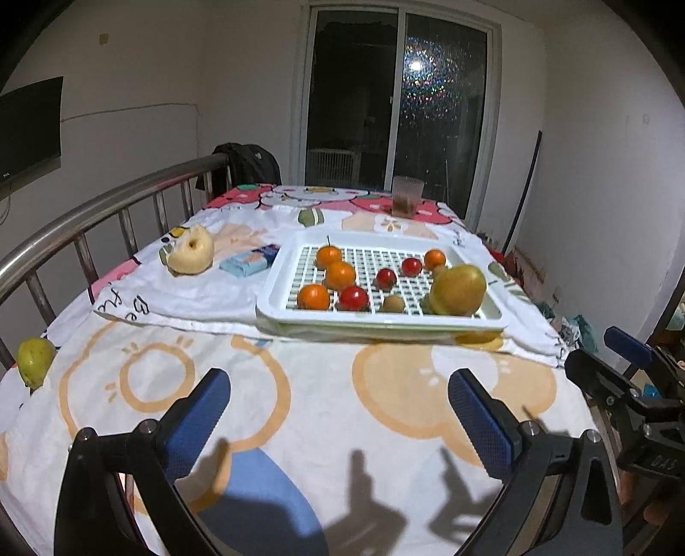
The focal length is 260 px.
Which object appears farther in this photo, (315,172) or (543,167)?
(315,172)

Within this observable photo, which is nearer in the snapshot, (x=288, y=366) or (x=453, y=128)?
(x=288, y=366)

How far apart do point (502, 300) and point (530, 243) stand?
1.922 metres

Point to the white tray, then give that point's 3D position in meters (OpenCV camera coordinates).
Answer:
[274,291], at (-0.077, -0.004, 0.315)

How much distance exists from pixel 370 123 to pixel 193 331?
2149 mm

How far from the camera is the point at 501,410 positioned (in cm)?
7.3

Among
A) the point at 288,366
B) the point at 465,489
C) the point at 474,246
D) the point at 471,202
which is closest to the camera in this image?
the point at 465,489

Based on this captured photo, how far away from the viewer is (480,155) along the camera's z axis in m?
1.702

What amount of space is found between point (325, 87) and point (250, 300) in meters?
2.190

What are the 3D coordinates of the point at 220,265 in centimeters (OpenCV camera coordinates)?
(-19.1, -4.8, 39.7)

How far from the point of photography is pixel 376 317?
0.896 ft

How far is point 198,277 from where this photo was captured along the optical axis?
0.368 metres

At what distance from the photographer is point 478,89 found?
140.1cm

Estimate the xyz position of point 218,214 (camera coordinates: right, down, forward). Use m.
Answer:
(-0.299, -0.199, 0.589)

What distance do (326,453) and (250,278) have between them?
0.260 m

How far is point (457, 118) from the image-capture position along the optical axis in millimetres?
1607

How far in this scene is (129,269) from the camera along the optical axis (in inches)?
14.96

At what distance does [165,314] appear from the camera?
0.286 metres
